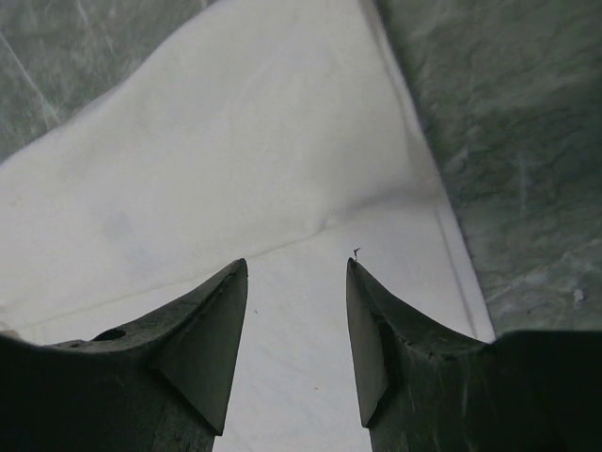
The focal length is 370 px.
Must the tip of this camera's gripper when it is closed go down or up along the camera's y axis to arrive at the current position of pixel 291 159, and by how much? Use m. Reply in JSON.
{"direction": "up", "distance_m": 0.051}

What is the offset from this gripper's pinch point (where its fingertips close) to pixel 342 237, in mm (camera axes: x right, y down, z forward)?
(23, -11, 46)

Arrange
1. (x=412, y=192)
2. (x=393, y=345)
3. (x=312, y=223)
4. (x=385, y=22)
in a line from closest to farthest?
(x=393, y=345)
(x=385, y=22)
(x=412, y=192)
(x=312, y=223)

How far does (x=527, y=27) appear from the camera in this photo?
137 mm

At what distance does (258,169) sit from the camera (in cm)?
19.6

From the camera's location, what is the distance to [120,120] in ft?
0.682

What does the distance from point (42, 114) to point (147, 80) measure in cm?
9.6

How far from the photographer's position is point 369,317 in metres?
0.090

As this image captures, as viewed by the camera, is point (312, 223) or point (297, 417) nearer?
point (312, 223)

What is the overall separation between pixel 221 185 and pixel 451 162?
121 mm

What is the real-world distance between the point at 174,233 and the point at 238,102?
0.317 ft

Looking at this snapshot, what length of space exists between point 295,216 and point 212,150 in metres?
0.058

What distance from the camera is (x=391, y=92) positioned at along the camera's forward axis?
159 mm

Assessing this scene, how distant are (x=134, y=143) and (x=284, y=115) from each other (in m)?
0.096

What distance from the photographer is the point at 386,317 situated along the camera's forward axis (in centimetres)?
8.8

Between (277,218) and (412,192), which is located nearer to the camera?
(412,192)

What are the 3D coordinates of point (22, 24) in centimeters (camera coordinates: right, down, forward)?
(-16.6, -11.6, 21.2)

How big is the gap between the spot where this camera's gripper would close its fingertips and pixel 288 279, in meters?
0.071

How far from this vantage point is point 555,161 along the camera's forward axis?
15.0 cm

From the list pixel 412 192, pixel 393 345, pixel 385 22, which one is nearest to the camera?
pixel 393 345

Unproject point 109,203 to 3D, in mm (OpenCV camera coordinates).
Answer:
(-131, -13, 242)

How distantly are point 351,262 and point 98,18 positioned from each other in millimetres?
186

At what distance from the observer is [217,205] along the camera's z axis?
214mm

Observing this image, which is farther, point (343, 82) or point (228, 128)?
point (228, 128)

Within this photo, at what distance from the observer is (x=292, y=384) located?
0.252 m

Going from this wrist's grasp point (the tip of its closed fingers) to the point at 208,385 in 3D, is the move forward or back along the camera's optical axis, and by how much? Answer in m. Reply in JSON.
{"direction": "back", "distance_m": 0.054}

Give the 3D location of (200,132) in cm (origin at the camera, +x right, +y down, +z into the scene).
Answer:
(-5.8, -4.9, 19.9)
